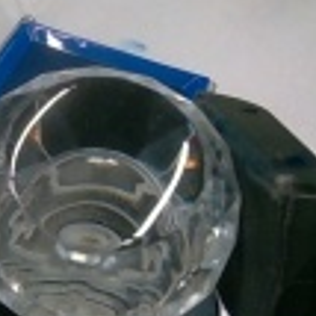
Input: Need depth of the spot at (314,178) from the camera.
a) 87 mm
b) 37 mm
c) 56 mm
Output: a
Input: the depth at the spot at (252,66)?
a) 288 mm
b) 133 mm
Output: a
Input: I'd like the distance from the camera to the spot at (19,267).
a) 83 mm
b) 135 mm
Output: a
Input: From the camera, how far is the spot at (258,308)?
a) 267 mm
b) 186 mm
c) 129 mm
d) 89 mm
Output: d
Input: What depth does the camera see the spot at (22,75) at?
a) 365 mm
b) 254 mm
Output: b
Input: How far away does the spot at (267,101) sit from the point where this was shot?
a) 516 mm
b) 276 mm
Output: b
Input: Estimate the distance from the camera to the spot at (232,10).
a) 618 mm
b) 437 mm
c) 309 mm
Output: c
